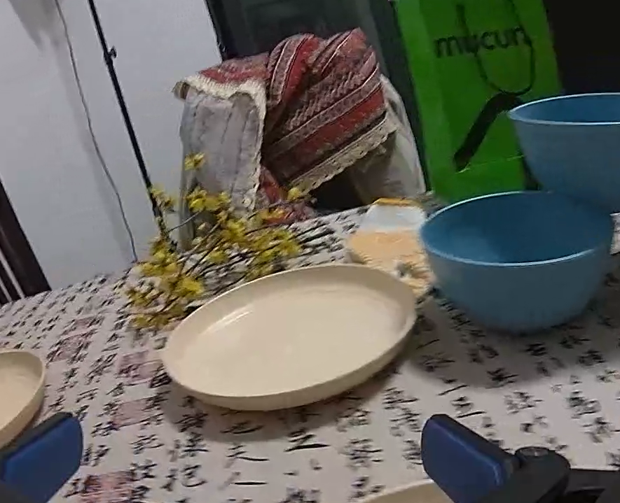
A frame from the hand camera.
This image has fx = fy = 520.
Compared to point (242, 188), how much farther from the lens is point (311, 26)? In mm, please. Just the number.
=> 976
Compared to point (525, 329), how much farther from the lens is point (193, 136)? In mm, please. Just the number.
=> 778
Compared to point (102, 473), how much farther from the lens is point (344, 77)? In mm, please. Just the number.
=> 808
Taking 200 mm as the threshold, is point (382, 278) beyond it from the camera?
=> yes
